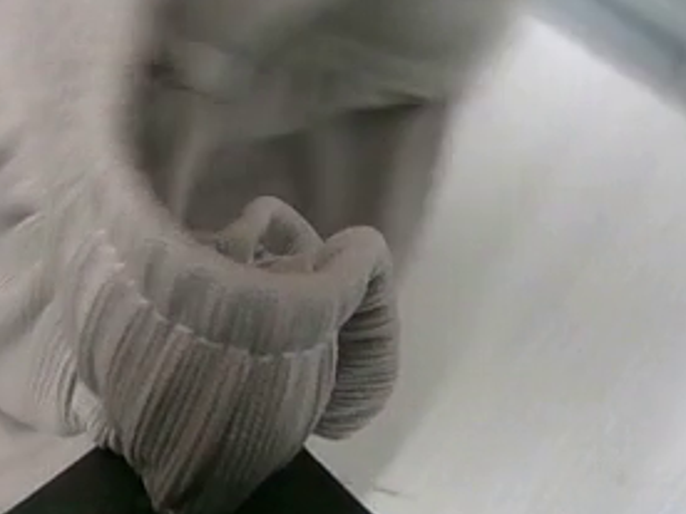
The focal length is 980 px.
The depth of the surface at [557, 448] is 0.280 meters.
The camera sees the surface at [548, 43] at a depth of 0.263 meters.
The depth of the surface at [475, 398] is 0.275 meters.
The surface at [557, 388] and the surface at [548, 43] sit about 0.094 meters from each other.
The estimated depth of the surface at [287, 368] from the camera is 0.107 meters.
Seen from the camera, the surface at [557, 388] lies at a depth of 0.277 meters.
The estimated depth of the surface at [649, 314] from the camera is 0.276 meters.
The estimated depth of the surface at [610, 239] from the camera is 0.272 meters.
